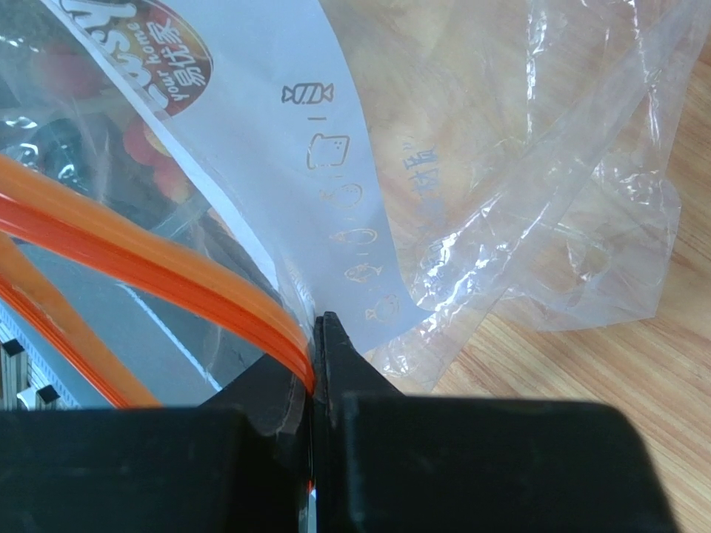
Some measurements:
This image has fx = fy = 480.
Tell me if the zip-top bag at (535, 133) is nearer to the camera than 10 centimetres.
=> No.
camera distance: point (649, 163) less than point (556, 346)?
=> Yes.
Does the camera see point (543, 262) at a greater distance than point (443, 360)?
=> No.
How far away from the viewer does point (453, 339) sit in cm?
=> 30.3
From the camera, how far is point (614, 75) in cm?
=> 21.4
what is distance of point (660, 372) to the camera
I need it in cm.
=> 24.7
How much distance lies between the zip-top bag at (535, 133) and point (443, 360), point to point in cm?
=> 14.7
